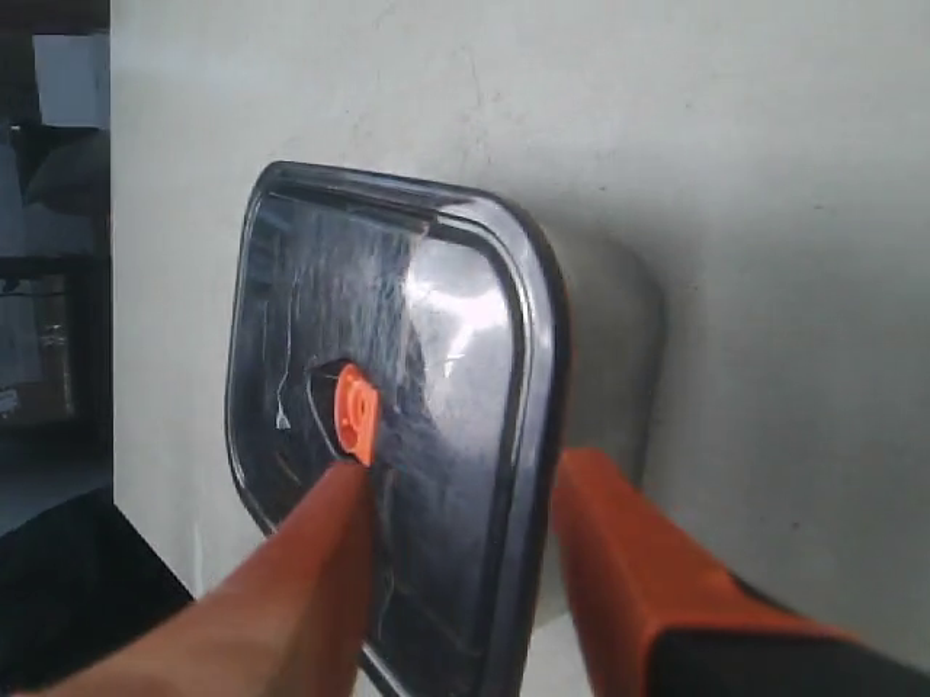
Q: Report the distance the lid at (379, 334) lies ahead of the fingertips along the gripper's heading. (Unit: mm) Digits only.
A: 118
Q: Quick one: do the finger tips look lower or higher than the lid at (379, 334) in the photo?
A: lower
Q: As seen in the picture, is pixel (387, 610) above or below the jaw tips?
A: below
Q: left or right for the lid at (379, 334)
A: left
